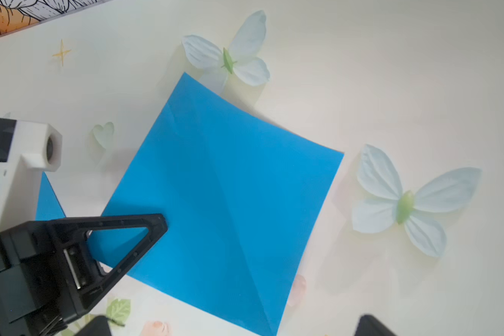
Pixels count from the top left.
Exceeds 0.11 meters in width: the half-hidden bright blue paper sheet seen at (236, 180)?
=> yes
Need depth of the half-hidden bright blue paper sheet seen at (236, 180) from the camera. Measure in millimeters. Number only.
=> 259
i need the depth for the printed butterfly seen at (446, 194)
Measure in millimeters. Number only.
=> 251
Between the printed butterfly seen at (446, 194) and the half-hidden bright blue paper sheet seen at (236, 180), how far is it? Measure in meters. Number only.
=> 0.207
